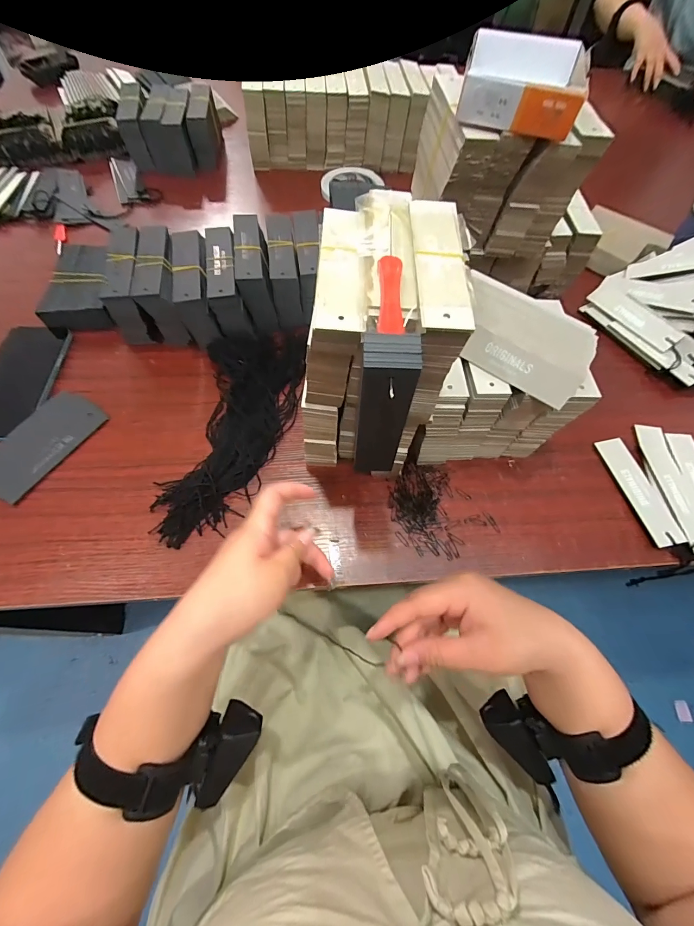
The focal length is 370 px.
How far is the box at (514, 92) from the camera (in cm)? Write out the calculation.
Edge pixels: (464, 74), (587, 94)
Physical size ≈ 11.2 cm
Size in the image = √((587 − 464)² + (94 − 74)²) = 125 px
Depth = focal length × physical size / size in the image = 370 × 11.2 / 125 = 33.2 cm
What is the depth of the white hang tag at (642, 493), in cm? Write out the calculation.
Edge pixels: (608, 439), (674, 546)
Physical size ≈ 13.8 cm
Size in the image = √((674 − 608)² + (546 − 439)²) = 126 px
Depth = focal length × physical size / size in the image = 370 × 13.8 / 126 = 40.5 cm
